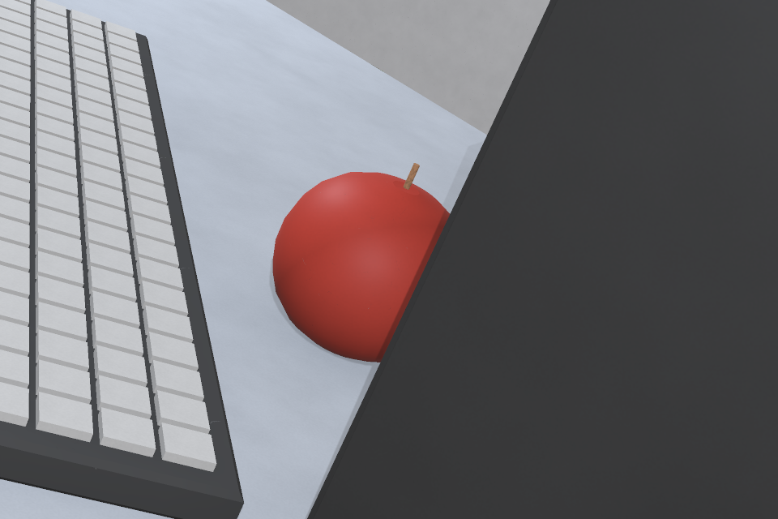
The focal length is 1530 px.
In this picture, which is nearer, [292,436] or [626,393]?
[626,393]

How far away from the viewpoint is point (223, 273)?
62.5 cm

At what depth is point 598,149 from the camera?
381 millimetres

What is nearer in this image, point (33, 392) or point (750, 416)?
point (750, 416)

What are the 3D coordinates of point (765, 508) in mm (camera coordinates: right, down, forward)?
(94, 62, 381)

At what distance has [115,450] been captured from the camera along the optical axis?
44.5 centimetres

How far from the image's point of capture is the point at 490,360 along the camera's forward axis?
403 millimetres

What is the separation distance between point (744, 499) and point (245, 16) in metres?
0.69

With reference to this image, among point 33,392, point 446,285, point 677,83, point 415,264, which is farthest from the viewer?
point 415,264

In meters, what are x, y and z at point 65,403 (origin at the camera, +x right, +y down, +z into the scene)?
(-0.095, 0.042, 0.451)

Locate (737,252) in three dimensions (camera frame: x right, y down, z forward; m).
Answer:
(0.085, -0.002, 0.372)

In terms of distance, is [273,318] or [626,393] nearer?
[626,393]

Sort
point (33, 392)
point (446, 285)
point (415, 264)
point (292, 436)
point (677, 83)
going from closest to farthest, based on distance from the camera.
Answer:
point (677, 83), point (446, 285), point (33, 392), point (292, 436), point (415, 264)

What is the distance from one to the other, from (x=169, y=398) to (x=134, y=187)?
6.44 inches

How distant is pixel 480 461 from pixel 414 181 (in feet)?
1.46

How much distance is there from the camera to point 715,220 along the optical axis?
0.37m

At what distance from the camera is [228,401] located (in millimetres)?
530

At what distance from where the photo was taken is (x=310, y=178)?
0.78 m

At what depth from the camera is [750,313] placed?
374 mm

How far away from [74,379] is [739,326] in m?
0.20

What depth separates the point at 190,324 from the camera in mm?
538

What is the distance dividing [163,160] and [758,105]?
1.180ft

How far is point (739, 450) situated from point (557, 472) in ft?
0.16
